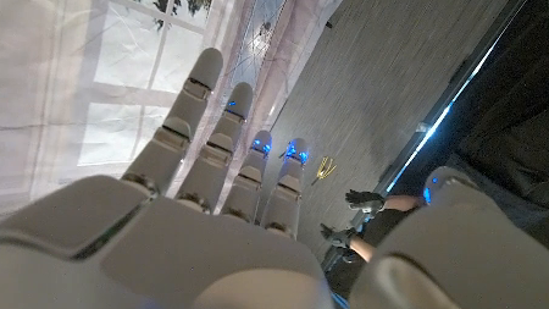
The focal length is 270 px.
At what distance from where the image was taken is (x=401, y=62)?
5.179 feet

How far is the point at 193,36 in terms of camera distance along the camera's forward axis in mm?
474

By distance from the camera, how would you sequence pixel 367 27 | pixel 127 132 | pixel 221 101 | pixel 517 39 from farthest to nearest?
pixel 367 27 > pixel 517 39 > pixel 221 101 > pixel 127 132

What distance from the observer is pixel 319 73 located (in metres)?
1.752

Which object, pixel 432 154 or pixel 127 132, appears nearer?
pixel 127 132

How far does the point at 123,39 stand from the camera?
386 mm

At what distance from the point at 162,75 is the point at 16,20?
0.664ft

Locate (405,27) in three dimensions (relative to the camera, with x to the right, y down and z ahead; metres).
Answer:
(0.725, -0.654, 1.554)

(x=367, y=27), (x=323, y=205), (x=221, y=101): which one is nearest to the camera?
(x=221, y=101)

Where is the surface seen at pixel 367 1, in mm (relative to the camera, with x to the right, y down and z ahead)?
(540, -824, 1615)

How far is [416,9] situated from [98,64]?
65.41 inches

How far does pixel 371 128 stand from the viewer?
1.670 metres

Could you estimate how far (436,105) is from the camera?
1.531 metres

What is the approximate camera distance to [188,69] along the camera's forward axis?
50.0cm

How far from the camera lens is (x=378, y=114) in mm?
1648

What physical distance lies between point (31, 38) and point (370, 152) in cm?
163.5

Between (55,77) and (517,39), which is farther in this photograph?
(517,39)

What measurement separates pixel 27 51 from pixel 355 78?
1.609 meters

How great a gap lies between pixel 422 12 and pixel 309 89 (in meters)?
0.711

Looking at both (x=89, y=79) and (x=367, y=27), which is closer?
(x=89, y=79)

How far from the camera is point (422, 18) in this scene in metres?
1.522

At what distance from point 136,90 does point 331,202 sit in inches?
60.73

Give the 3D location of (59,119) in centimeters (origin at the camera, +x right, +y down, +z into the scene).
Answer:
(-30.9, -4.7, 36.9)
